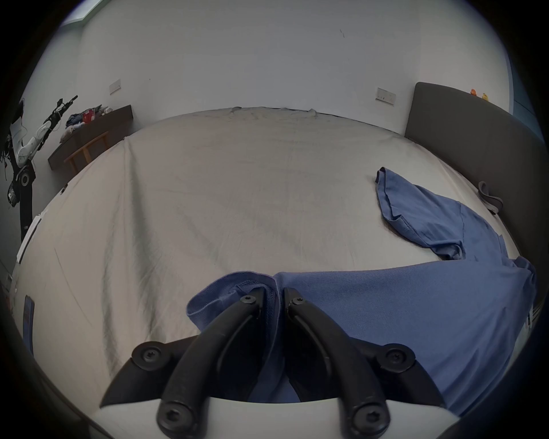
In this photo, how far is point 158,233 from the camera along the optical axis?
147mm

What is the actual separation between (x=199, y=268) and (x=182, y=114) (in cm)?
130.8

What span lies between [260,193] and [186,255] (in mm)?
115

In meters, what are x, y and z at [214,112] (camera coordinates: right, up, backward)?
(-0.366, 0.654, -0.803)

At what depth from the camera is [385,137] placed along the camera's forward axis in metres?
0.60

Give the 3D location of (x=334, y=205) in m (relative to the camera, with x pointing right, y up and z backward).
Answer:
(0.073, 0.019, -0.192)

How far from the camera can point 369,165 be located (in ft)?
0.98

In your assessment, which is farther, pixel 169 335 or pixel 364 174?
pixel 364 174

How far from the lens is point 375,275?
0.12m

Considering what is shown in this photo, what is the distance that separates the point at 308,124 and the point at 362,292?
0.61 m

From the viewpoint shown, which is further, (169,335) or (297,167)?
(297,167)

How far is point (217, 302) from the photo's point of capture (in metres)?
0.10

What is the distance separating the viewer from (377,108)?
85.7 cm

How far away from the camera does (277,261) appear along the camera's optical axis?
0.13m

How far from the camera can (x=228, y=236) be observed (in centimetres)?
15.1

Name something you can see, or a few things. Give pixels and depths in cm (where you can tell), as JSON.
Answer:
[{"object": "dark bench", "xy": [89, 134]}, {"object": "blue shirt", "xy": [386, 305], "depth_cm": 10.5}]

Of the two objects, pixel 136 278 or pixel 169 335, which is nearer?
pixel 169 335

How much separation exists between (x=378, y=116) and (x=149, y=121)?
1.82m
